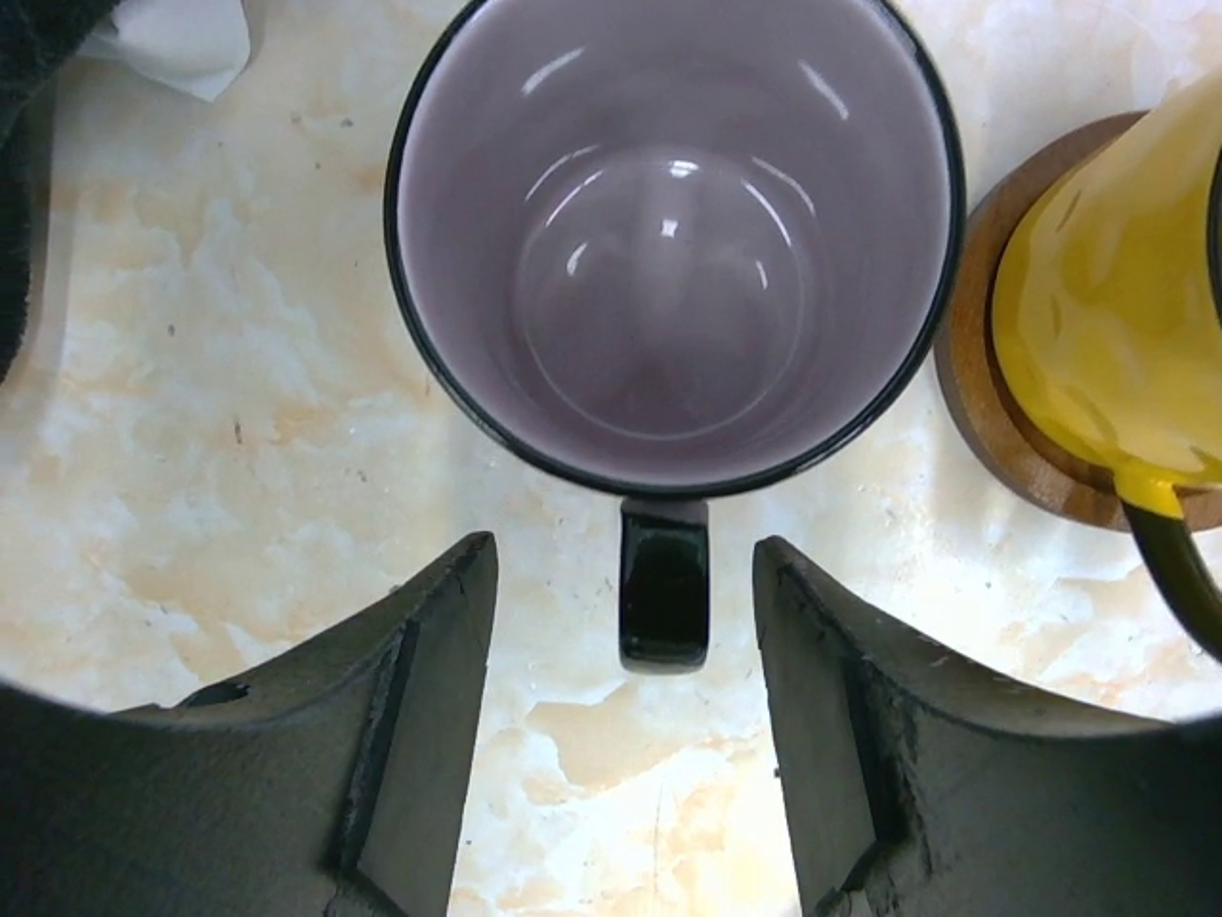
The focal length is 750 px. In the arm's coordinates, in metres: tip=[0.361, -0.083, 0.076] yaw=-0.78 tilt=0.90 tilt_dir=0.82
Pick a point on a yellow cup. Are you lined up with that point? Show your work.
Yellow cup: pixel (1110, 276)
Where the gripper would land if it went straight down: (625, 555)
Error right in the picture ≈ 0.091 m
Error up in the picture ≈ 0.053 m
Picture right, in the arm's axes = (cos(yaw), sin(yaw)) = (cos(-0.78), sin(-0.78)) = (0.711, -0.703)
Picture up, in the arm's axes = (-sin(yaw), cos(yaw)) = (0.703, 0.711)
Move = error right · picture right + error up · picture up = 0.091 · (0.711, -0.703) + 0.053 · (0.703, 0.711) = (0.102, -0.026) m
Target = tip + move = (0.361, -0.083) + (0.102, -0.026) = (0.463, -0.109) m
Distance to move = √(0.102² + (-0.026)²) = 0.105 m
Lined up (within 0.02 m)? 0.105 ≥ 0.02, so no
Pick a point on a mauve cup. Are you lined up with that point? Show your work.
Mauve cup: pixel (676, 214)
Where the gripper would land if it went straight down: (625, 555)
Error right in the picture ≈ 0.012 m
Error up in the picture ≈ 0.085 m
Picture right, in the arm's axes = (cos(yaw), sin(yaw)) = (cos(-0.78), sin(-0.78)) = (0.711, -0.703)
Picture up, in the arm's axes = (-sin(yaw), cos(yaw)) = (0.703, 0.711)
Move = error right · picture right + error up · picture up = 0.012 · (0.711, -0.703) + 0.085 · (0.703, 0.711) = (0.068, 0.052) m
Target = tip + move = (0.361, -0.083) + (0.068, 0.052) = (0.429, -0.031) m
Distance to move = √(0.068² + 0.052²) = 0.086 m
Lined up (within 0.02 m)? 0.086 ≥ 0.02, so no
